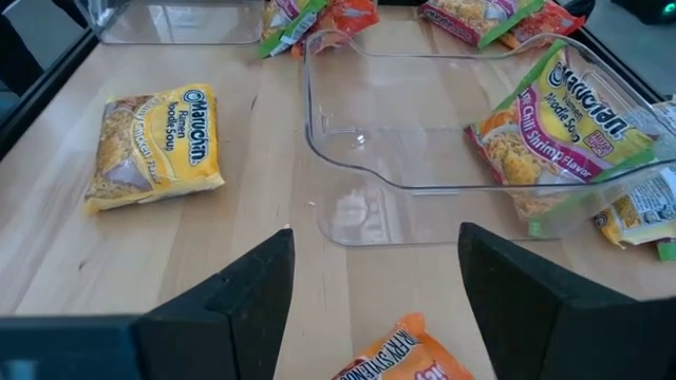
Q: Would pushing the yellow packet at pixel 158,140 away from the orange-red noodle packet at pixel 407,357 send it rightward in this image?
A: No.
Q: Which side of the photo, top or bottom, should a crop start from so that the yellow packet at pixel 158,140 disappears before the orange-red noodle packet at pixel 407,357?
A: Top.
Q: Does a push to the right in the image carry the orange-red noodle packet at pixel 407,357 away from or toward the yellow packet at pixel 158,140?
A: Away from.
